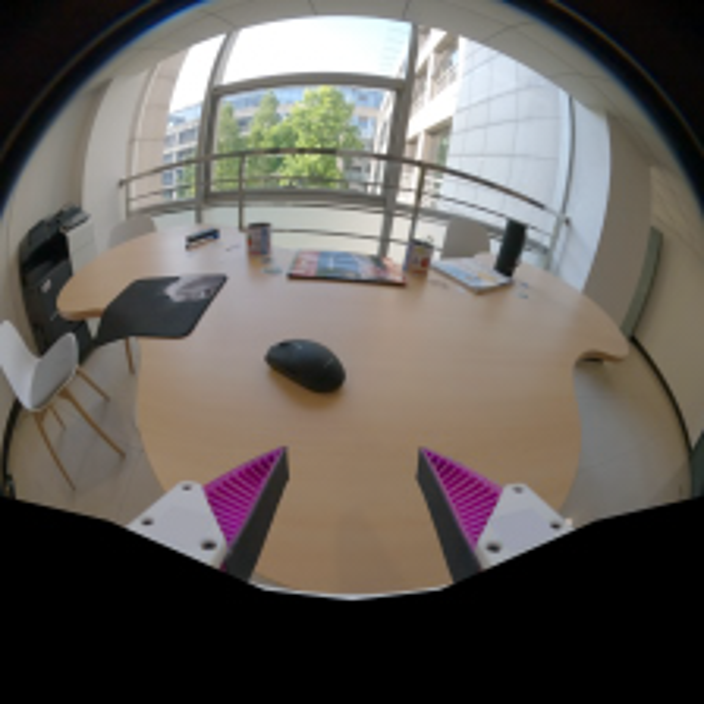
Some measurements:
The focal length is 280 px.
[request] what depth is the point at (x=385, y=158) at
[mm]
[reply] 1540mm
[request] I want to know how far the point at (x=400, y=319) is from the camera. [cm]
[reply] 49.9cm
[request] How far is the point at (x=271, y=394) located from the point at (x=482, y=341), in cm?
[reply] 38.3cm
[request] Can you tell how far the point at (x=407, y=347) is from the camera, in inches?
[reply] 17.0in
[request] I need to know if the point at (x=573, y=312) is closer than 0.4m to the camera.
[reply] no
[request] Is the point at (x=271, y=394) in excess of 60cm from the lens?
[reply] no
